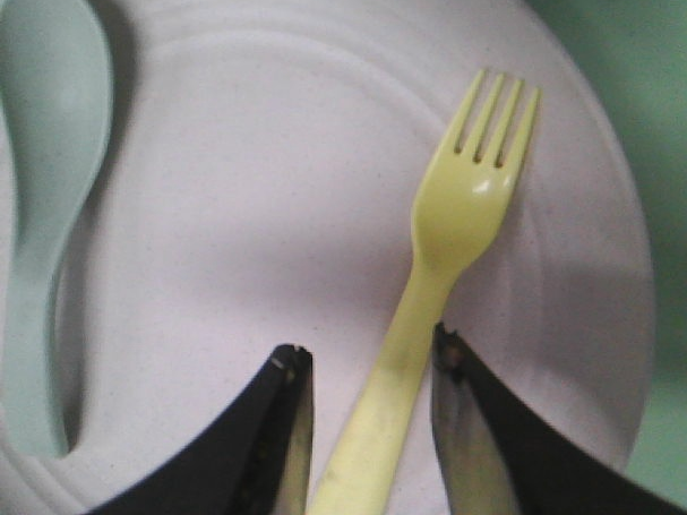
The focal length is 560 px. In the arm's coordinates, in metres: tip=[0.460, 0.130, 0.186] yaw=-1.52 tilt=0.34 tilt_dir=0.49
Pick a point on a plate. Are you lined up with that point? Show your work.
Plate: at (288, 101)
Where the gripper would land: (396, 326)
Offset right in the image ≈ -0.032 m
Offset up in the image ≈ 0.069 m
Image right, in the arm's axes = (cos(yaw), sin(yaw)) = (cos(-1.52), sin(-1.52)) = (0.051, -0.999)
Image up, in the arm's axes = (-sin(yaw), cos(yaw)) = (0.999, 0.051)
Move = offset right × image right + offset up × image up = -0.032 × (0.051, -0.999) + 0.069 × (0.999, 0.051) = (0.067, 0.035) m
Goal = tip + move = (0.460, 0.130) + (0.067, 0.035) = (0.527, 0.165) m
Length of the move = √(0.067² + 0.035²) = 0.076 m
Lined up (within 0.02 m)? 0.076 ≥ 0.02, so no
